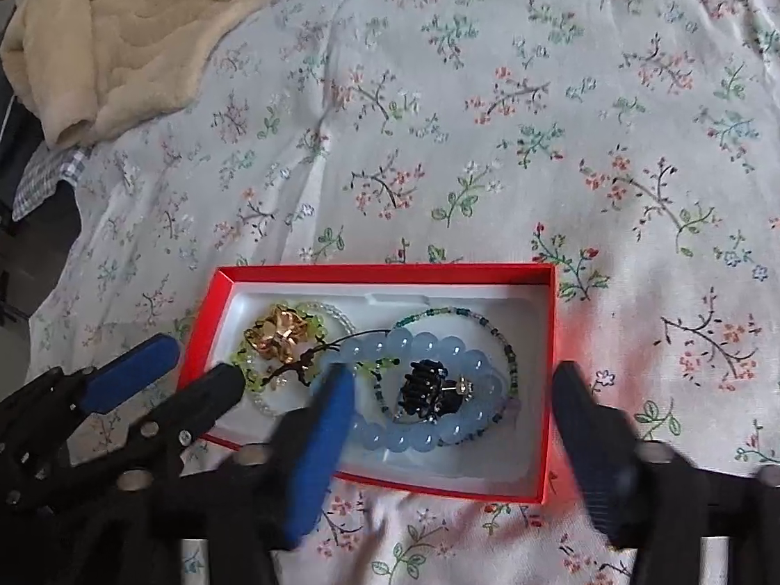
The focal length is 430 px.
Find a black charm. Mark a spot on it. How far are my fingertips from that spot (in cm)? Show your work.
Where the fingertips would meet: pixel (457, 380), depth ≈ 12.9 cm
Black charm: pixel (426, 396), depth ≈ 16.0 cm
Ahead = object depth - fingertip depth = 16.0 - 12.9 = 3.1 cm
Right of the fingertips ≈ -1.2 cm
Down from the fingertips ≈ 1.5 cm
Straight-line distance = √(ahead² + right² + down²) = √(3.1² + (-1.2)² + 1.5²) = 3.6 cm
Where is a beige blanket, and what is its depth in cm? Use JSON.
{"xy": [125, 32], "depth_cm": 45.2}
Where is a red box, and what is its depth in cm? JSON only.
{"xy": [233, 283], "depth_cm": 22.1}
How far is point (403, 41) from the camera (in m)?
0.32
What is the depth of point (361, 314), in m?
0.20
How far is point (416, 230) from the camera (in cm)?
25.6
